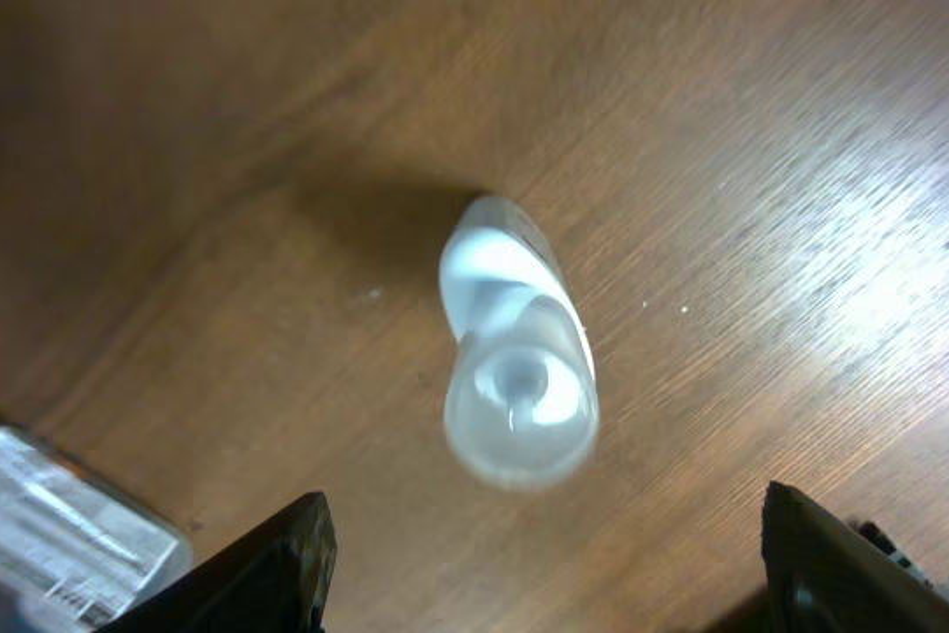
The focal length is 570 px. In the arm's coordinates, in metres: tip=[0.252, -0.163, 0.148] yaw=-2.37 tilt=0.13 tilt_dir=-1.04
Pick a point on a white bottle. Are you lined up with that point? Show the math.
White bottle: pixel (521, 401)
Spot straight below the gripper: (520, 404)
Offset right in the picture ~ 0.001 m
Offset up in the picture ~ 0.001 m
Picture right, in the arm's axes = (cos(yaw), sin(yaw)) = (cos(-2.37), sin(-2.37)) = (-0.717, -0.697)
Picture up, in the arm's axes = (-sin(yaw), cos(yaw)) = (0.697, -0.717)
Move = offset right * picture right + offset up * picture up = 0.001 * (-0.717, -0.697) + 0.001 * (0.697, -0.717) = (0.000, -0.001) m
New position = tip + move = (0.252, -0.163) + (0.000, -0.001) = (0.252, -0.164) m
Distance to move = sqrt(0.000**2 + (-0.001)**2) = 0.001 m
Lined up (within 0.02 m)? 0.001 < 0.02, so yes
